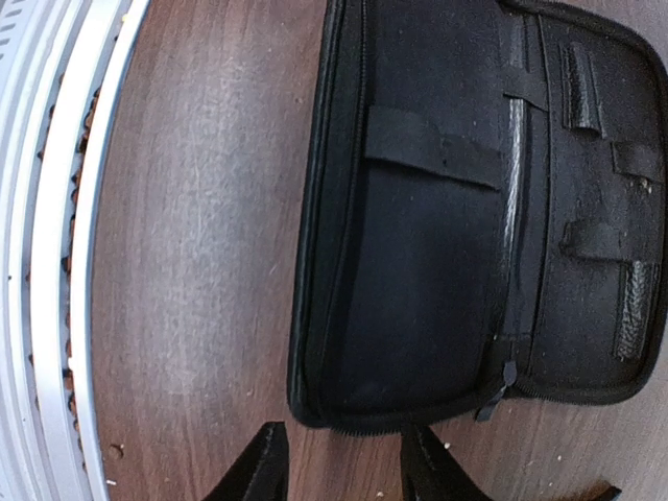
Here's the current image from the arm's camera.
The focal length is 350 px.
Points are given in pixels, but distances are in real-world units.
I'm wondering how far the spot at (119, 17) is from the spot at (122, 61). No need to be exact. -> The Euclidean distance from the spot at (122, 61) to the spot at (119, 17) measures 32 millimetres.
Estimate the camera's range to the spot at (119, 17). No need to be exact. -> Seen from the camera, the spot at (119, 17) lies at a depth of 137 millimetres.
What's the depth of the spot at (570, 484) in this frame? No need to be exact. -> In camera coordinates, the spot at (570, 484) has a depth of 171 millimetres.
